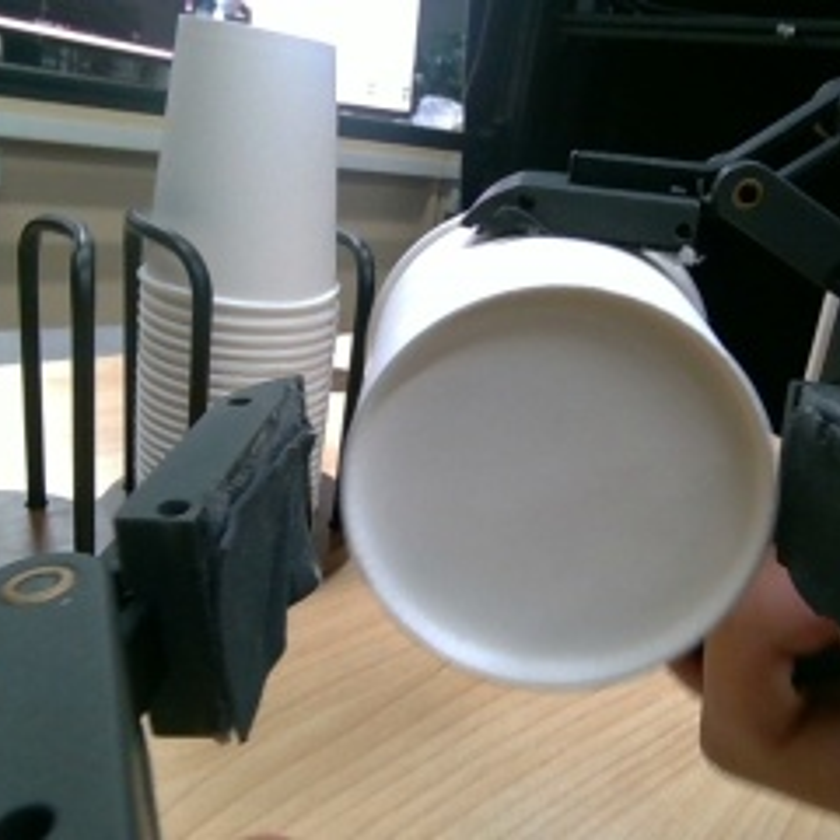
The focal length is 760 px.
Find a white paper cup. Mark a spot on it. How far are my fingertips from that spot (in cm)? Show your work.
Where the fingertips would meet: at (537, 433), depth ~ 11.2 cm
White paper cup: at (558, 481), depth ~ 8.8 cm
Ahead = object depth - fingertip depth = 8.8 - 11.2 = -2.4 cm
Right of the fingertips ~ 0.0 cm
Down from the fingertips ~ 0.5 cm
Straight-line distance = sqrt(ahead**2 + right**2 + down**2) = sqrt((-2.4)**2 + 0.0**2 + 0.5**2) = 2.5 cm
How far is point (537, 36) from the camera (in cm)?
131.3
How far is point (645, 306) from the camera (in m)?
0.083
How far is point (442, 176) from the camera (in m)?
1.962
